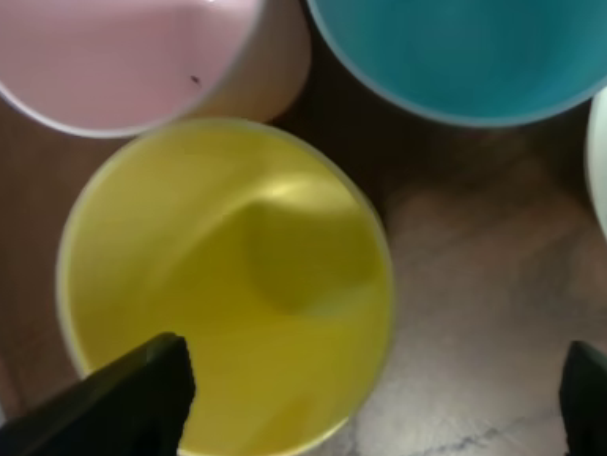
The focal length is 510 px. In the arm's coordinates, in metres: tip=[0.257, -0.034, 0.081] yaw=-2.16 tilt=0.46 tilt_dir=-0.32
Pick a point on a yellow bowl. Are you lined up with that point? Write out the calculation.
Yellow bowl: at (224, 250)
Spot straight below the gripper: (376, 358)
Error right in the picture ≈ -0.060 m
Error up in the picture ≈ 0.016 m
Picture right, in the arm's axes = (cos(yaw), sin(yaw)) = (cos(-2.16), sin(-2.16)) = (-0.556, -0.831)
Picture up, in the arm's axes = (-sin(yaw), cos(yaw)) = (0.831, -0.556)
Move = error right × picture right + error up × picture up = -0.060 × (-0.556, -0.831) + 0.016 × (0.831, -0.556) = (0.047, 0.041) m
Goal = tip + move = (0.257, -0.034) + (0.047, 0.041) = (0.304, 0.007) m
Distance to move = √(0.047² + 0.041²) = 0.062 m
Lined up (within 0.02 m)? 0.062 ≥ 0.02, so no
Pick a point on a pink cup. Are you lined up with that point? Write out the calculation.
Pink cup: at (130, 16)
Spot straight below the gripper: (376, 358)
Error right in the picture ≈ -0.091 m
Error up in the picture ≈ 0.096 m
Picture right, in the arm's axes = (cos(yaw), sin(yaw)) = (cos(-2.16), sin(-2.16)) = (-0.556, -0.831)
Picture up, in the arm's axes = (-sin(yaw), cos(yaw)) = (0.831, -0.556)
Move = error right × picture right + error up × picture up = -0.091 × (-0.556, -0.831) + 0.096 × (0.831, -0.556) = (0.130, 0.022) m
Goal = tip + move = (0.257, -0.034) + (0.130, 0.022) = (0.387, -0.012) m
Distance to move = √(0.130² + 0.022²) = 0.132 m
Lined up (within 0.02 m)? 0.132 ≥ 0.02, so no
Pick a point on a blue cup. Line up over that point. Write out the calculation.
Blue cup: at (487, 11)
Spot straight below the gripper: (376, 358)
Error right in the picture ≈ 0.031 m
Error up in the picture ≈ 0.100 m
Picture right, in the arm's axes = (cos(yaw), sin(yaw)) = (cos(-2.16), sin(-2.16)) = (-0.556, -0.831)
Picture up, in the arm's axes = (-sin(yaw), cos(yaw)) = (0.831, -0.556)
Move = error right × picture right + error up × picture up = 0.031 × (-0.556, -0.831) + 0.100 × (0.831, -0.556) = (0.066, -0.081) m
Goal = tip + move = (0.257, -0.034) + (0.066, -0.081) = (0.323, -0.115) m
Distance to move = √(0.066² + (-0.081)²) = 0.104 m
Lined up already (within 0.02 m)? 0.104 ≥ 0.02, so no
